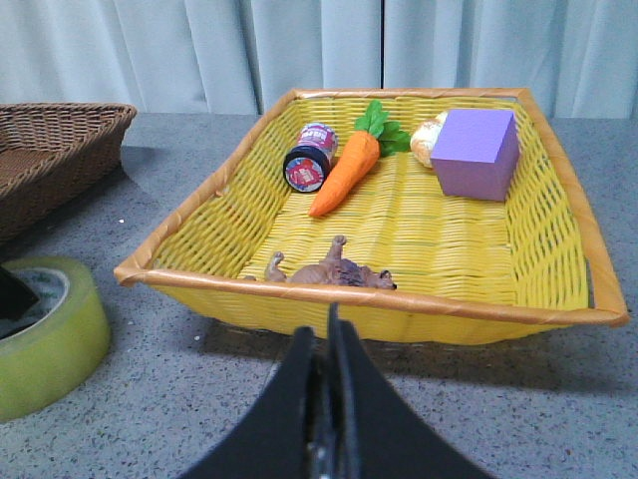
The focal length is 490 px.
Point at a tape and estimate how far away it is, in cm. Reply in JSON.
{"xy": [50, 356], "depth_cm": 30.7}
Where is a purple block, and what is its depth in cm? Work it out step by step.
Location: (475, 154)
Edge pixels: (470, 196), (479, 110)
Apparent span = sqrt((479 - 470)**2 + (196 - 110)**2) = 86 px
Physical span ~ 8.0 cm
Depth = focal length * physical span / apparent span = 490 * 8.0 / 86 = 45.6 cm
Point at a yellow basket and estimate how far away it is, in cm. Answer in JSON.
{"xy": [488, 271], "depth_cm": 38.6}
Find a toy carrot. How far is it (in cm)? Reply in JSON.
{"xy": [377, 139], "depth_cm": 56.4}
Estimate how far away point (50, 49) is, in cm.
81.7
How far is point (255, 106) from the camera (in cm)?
77.8
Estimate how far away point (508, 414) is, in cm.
28.5
